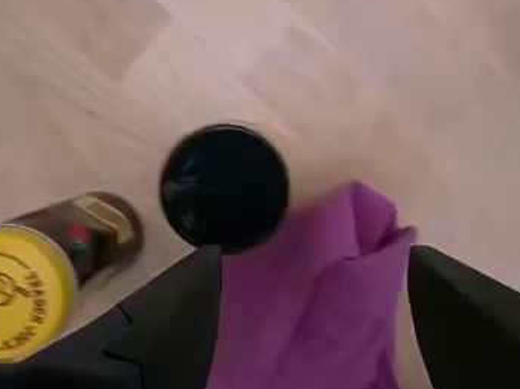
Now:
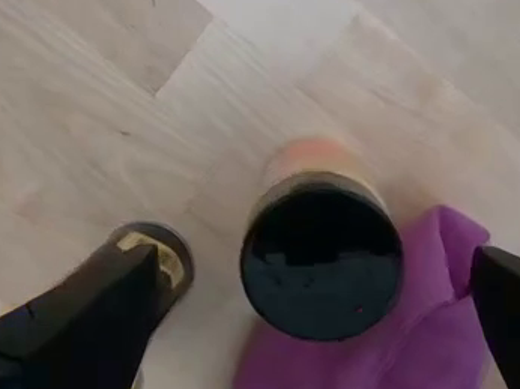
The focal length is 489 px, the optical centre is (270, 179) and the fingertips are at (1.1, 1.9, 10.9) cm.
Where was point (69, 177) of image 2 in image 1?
[38, 150]
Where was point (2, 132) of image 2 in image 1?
out of view
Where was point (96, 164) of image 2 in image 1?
[63, 139]
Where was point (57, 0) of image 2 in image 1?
out of view
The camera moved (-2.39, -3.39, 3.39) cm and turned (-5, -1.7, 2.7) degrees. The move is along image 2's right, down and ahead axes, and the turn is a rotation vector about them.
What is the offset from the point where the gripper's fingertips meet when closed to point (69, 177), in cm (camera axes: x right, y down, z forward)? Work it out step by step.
In image 1: (38, 150)
Lens distortion: small
Corrected for the turn = (38, 150) rotated by (5, 1.7, -2.7) degrees = (52, 118)
Disparity in y = 118 - 177 = -59 px
Pixels from centre = 118 - 179 = -61 px
Depth = (focal length * move down - pixels from centre * move ahead) / disparity = (489 * (-3.39) - (-61) * 3.39) / (-59) = (-1657.71 - (-206.79)) / (-59) = -1450.92 / (-59) = 24.6 cm
Right of the camera = (x - centre x) * depth / focal length = (69 - 270) * 24.6 / 489 = -10.1 cm
Down from the camera = (y - centre y) * depth / focal length = (177 - 179) * 24.6 / 489 = -0.1 cm
From the fingertips = (right, down, depth) - fingertips = (-10.1, -0.1, 24.6) - (1.1, 1.9, 10.9) = (-11.2, -2.0, 13.7) cm
Between the fingers? no
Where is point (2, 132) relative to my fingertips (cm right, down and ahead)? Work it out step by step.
In image 1: out of view, so can't triangulate
Depth by eye ≈ 24.2 cm
Right of the camera = (x - centre x) * depth / focal length = (2 - 270) * 24.2 / 489 = -13.3 cm
Down from the camera = (y - centre y) * depth / focal length = (132 - 179) * 24.2 / 489 = -2.3 cm
From the fingertips = (right, down, depth) - fingertips = (-13.3, -2.3, 24.2) - (1.1, 1.9, 10.9) = (-14.4, -4.2, 13.3) cm
Between the fingers? no
